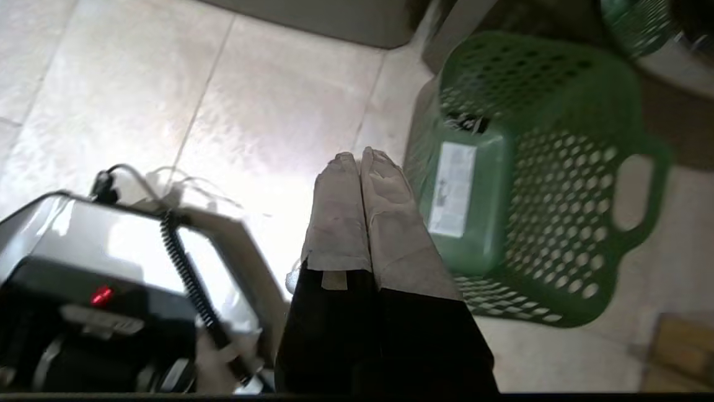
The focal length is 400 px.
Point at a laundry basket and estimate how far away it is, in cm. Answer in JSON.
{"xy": [534, 166], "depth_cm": 77.6}
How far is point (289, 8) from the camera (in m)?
0.804
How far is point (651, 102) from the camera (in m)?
0.616
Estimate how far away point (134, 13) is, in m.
0.912
